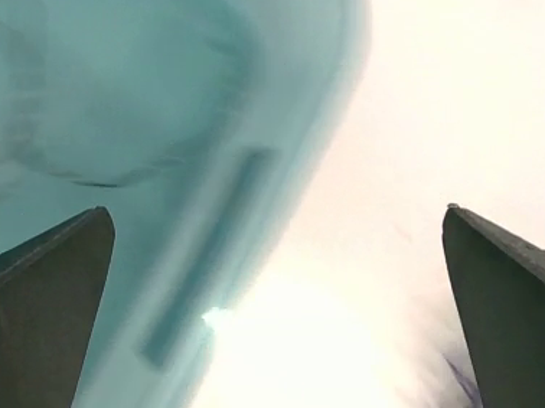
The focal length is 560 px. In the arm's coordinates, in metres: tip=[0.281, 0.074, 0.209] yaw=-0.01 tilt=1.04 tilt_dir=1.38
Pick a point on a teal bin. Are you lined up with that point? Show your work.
Teal bin: pixel (81, 12)
Where the gripper would land if lowered vertically: (167, 229)
Error right in the picture ≈ -0.055 m
Error up in the picture ≈ 0.137 m
Picture right, in the arm's axes = (cos(yaw), sin(yaw)) = (cos(-0.01), sin(-0.01)) = (1.000, -0.010)
Picture up, in the arm's axes = (-sin(yaw), cos(yaw)) = (0.010, 1.000)
Move = error right × picture right + error up × picture up = -0.055 × (1.000, -0.010) + 0.137 × (0.010, 1.000) = (-0.054, 0.138) m
New position = tip + move = (0.281, 0.074) + (-0.054, 0.138) = (0.227, 0.212) m
Distance to move = √((-0.054)² + 0.138²) = 0.148 m
Lined up (within 0.02 m)? 0.148 ≥ 0.02, so no
